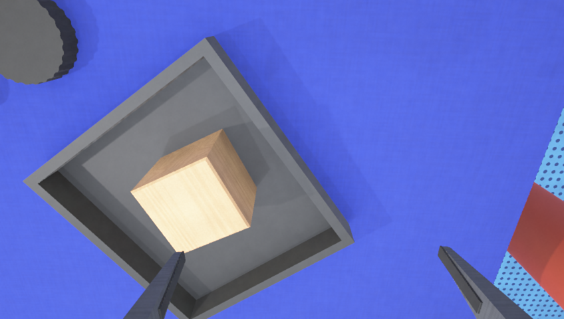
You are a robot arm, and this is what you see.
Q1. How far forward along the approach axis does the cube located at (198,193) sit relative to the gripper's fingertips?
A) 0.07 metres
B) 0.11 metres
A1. A

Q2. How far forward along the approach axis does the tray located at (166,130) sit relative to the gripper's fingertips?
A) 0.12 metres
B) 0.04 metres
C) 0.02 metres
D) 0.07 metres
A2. A

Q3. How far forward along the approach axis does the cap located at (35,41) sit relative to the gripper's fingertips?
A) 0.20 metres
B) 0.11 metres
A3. B

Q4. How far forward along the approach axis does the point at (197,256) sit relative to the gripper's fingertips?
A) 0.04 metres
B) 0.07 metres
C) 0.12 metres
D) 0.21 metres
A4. C

